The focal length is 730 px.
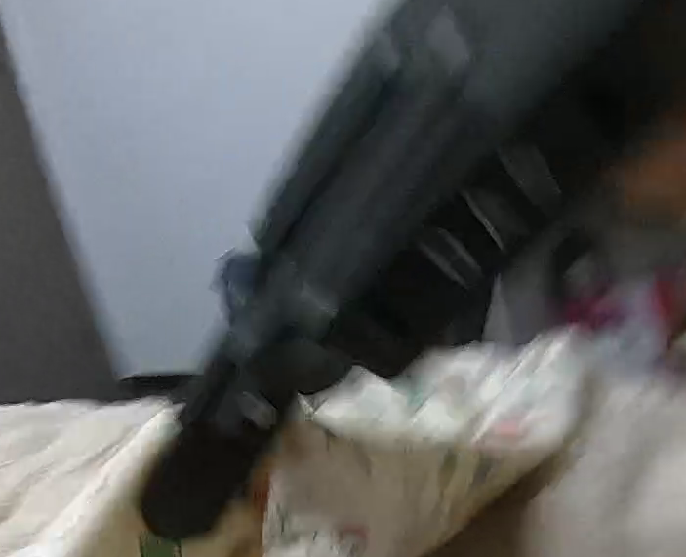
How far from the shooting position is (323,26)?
5.921ft

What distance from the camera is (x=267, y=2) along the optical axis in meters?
1.847

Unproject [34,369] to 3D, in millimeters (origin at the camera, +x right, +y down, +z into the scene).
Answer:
(-1036, 267, 2317)

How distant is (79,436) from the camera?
515mm

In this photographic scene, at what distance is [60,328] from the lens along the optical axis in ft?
7.962

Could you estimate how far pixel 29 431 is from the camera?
0.583 m

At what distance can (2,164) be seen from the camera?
229.2 centimetres

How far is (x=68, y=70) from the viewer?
224.6 cm

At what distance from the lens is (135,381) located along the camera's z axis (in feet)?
8.717

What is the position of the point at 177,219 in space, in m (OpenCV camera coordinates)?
(-0.506, -0.194, 2.246)

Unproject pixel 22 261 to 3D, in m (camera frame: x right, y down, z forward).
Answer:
(-1.067, -0.100, 2.327)

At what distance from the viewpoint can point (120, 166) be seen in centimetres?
228.0
